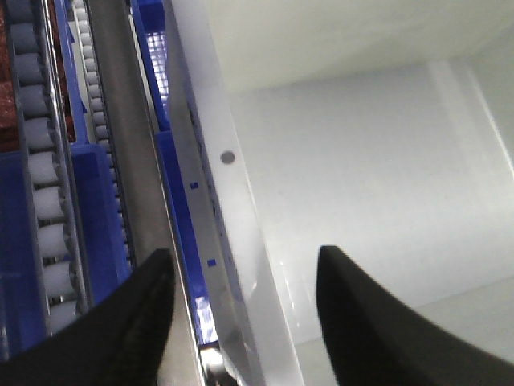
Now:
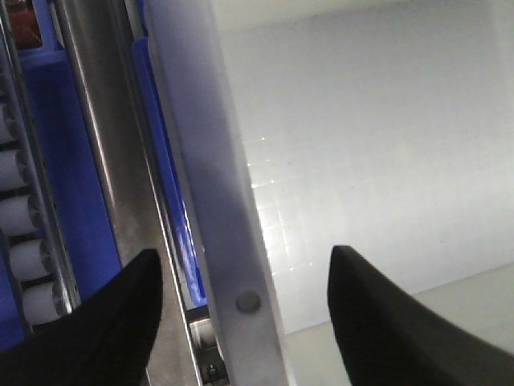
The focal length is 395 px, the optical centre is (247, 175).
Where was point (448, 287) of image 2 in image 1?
[434, 305]
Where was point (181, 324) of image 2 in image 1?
[188, 330]
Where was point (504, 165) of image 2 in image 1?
[466, 196]
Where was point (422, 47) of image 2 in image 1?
[379, 105]
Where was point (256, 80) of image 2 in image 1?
[250, 129]
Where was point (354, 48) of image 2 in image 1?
[325, 106]
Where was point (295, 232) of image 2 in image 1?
[288, 251]
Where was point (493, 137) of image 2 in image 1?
[451, 173]
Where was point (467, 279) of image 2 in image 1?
[451, 298]
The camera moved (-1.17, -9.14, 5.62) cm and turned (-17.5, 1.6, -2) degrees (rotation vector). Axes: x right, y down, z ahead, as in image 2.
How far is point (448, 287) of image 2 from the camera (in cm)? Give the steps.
Match in image 1: (434, 305)
Lens distortion: small
Corrected for the turn = (434, 305) rotated by (17.5, -1.6, 2) degrees = (409, 185)
Shift in y = 185 - 287 = -102 px
Pixels from centre = 185 - 175 = 10 px
Depth = (focal length * move down - pixels from centre * move ahead) / shift = (395 * (-9.14) - 10 * 5.62) / (-102) = (-3610.3 - 56.2) / (-102) = -3666.5 / (-102) = 35.9 cm
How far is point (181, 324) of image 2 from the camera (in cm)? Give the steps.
Match in image 1: (188, 330)
Lens distortion: small
Corrected for the turn = (188, 330) rotated by (17.5, -1.6, 2) degrees = (178, 200)
Shift in y = 200 - 324 = -124 px
Pixels from centre = 200 - 175 = 25 px
Depth = (focal length * move down - pixels from centre * move ahead) / shift = (395 * (-9.14) - 25 * 5.62) / (-124) = (-3610.3 - 140.5) / (-124) = -3750.8 / (-124) = 30.2 cm
